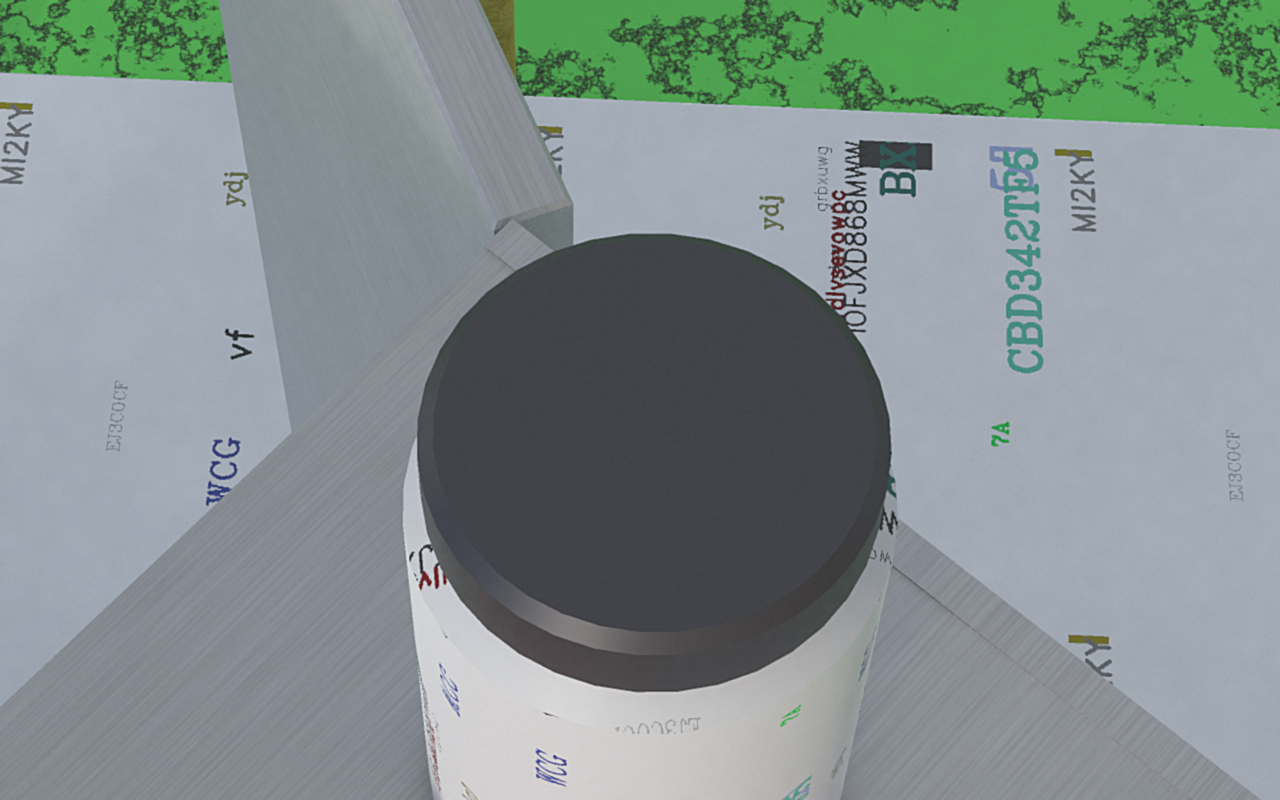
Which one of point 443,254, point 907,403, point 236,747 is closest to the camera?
point 236,747

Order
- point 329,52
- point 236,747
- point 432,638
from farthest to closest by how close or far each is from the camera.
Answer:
point 329,52 → point 236,747 → point 432,638

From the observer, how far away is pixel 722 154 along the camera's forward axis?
1236 mm

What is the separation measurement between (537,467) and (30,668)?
2.610ft

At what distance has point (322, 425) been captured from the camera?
0.489 meters

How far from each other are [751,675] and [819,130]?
0.886 m

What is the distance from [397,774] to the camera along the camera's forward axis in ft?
1.516

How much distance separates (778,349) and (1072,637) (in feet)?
2.583

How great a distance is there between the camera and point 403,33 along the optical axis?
528 mm

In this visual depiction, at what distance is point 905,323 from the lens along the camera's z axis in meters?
1.202

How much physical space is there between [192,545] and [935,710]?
0.383ft

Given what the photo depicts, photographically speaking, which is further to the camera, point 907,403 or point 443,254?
point 907,403

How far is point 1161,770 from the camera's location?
46.5 centimetres

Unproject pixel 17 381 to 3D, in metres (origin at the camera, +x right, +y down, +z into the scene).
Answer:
(-0.237, -0.007, 1.181)

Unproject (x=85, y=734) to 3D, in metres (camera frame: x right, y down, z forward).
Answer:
(-0.083, 0.050, 0.464)

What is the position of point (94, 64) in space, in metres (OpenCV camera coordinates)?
(-0.364, -0.224, 2.069)

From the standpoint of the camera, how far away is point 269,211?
825 millimetres

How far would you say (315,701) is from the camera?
46.7 cm

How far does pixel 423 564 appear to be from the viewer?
37.8 cm

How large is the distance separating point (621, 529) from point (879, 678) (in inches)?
4.75

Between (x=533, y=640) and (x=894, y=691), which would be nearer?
(x=533, y=640)

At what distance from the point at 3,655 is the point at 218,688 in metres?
0.683

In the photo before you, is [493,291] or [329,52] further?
[329,52]
